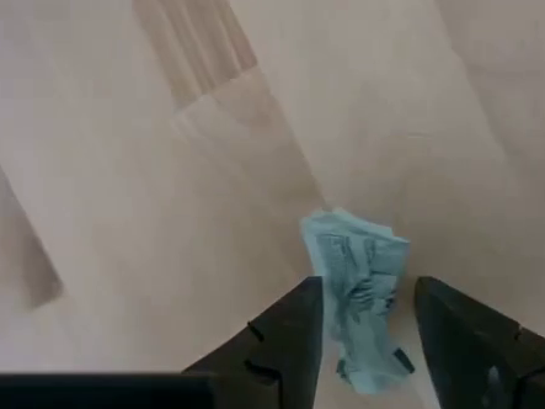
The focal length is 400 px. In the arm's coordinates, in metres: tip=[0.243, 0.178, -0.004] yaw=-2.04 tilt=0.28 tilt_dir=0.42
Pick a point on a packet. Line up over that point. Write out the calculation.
Packet: at (356, 296)
Going straight down, the gripper lands at: (369, 292)
Offset right in the picture ~ -0.003 m
Offset up in the picture ~ 0.000 m
Picture right, in the arm's axes = (cos(yaw), sin(yaw)) = (cos(-2.04), sin(-2.04)) = (-0.452, -0.892)
Picture up, in the arm's axes = (-sin(yaw), cos(yaw)) = (0.892, -0.452)
Move = offset right * picture right + offset up * picture up = -0.003 * (-0.452, -0.892) + 0.000 * (0.892, -0.452) = (0.001, 0.003) m
Goal = tip + move = (0.243, 0.178) + (0.001, 0.003) = (0.244, 0.181) m
Distance to move = sqrt(0.001**2 + 0.003**2) = 0.003 m
Lined up before the move (within 0.02 m)? 0.003 < 0.02, so yes
